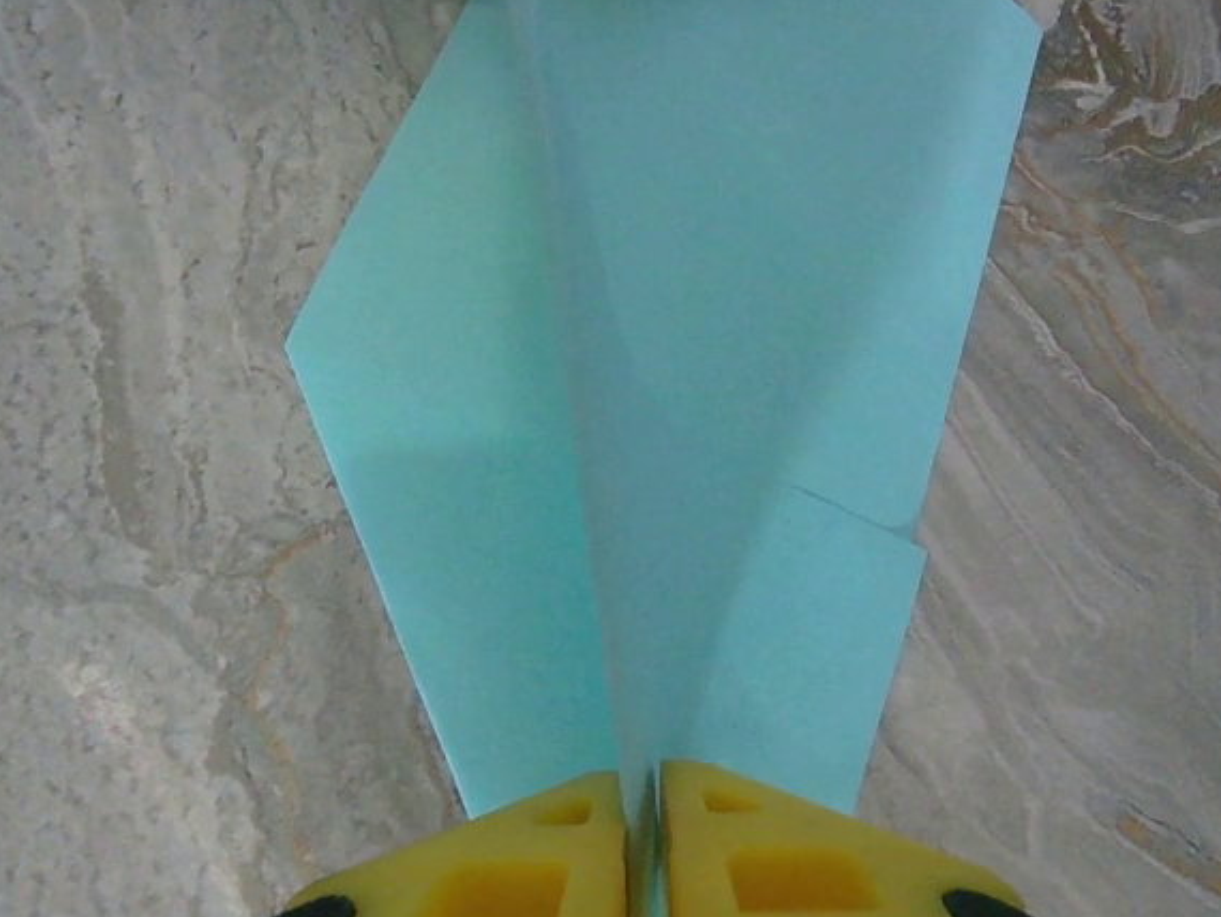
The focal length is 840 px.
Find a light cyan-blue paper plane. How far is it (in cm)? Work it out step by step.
Pixel: (628, 337)
Edge pixels: (307, 302), (936, 441)
Size in pixels = √((936 − 307)² + (441 − 302)²) = 644 px
True size ≈ 9.9 cm
Depth = focal length × true size ÷ size in pixels = 840 × 9.9 ÷ 644 = 12.9 cm
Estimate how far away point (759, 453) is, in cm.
12.2
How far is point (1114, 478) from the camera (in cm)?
12.3
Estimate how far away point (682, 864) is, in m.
0.069
